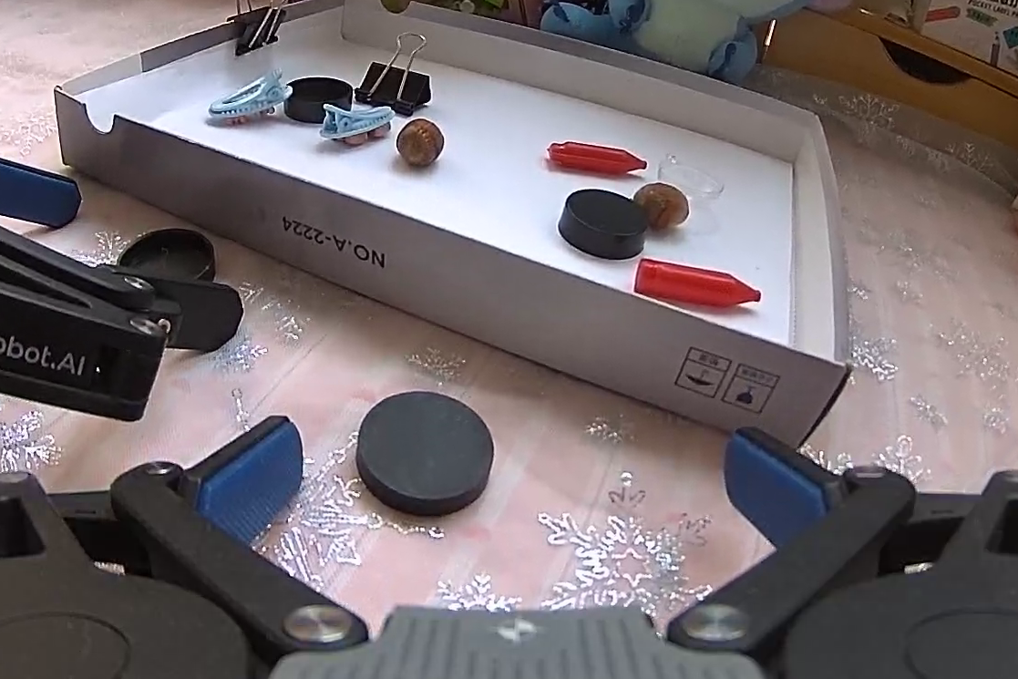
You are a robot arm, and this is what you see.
Q1. Does the black round cap located at column 606, row 225 fit in 5 centimetres of space side to side? Format: JSON
A1. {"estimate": true}

Q2. Distance of the binder clip located at column 388, row 81 relative to the black round cap located at column 606, row 225 (centimeters)? Format: JSON
A2. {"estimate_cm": 14.7}

